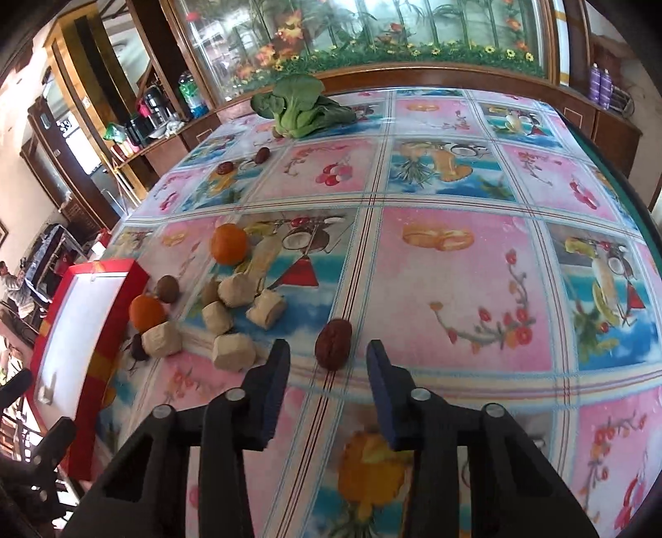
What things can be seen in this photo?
A leafy green vegetable, brown dates, small orange fruits, pale beige chunks, a red-edged box and black gripper jaws are in view.
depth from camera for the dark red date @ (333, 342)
approx. 5.2 in
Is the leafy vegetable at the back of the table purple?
No, it is green.
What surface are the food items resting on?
They are on a table covered with a colourful patterned tablecloth divided into pink and blue squares.
